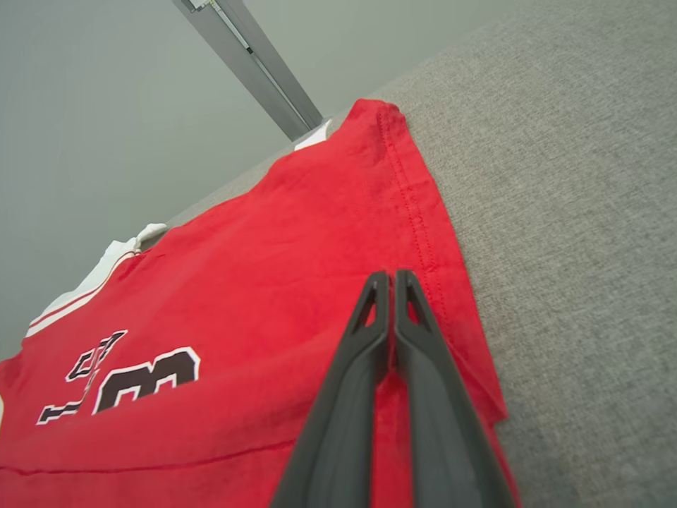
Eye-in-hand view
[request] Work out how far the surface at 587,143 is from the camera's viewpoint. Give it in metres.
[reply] about 0.138 m
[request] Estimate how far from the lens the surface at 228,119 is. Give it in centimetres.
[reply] about 55.6 cm
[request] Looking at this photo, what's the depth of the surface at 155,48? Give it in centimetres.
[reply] about 47.7 cm
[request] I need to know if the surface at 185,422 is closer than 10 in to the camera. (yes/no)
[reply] yes
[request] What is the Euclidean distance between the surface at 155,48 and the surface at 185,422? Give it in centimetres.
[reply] about 50.4 cm
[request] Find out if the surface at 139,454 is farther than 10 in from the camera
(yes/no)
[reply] no
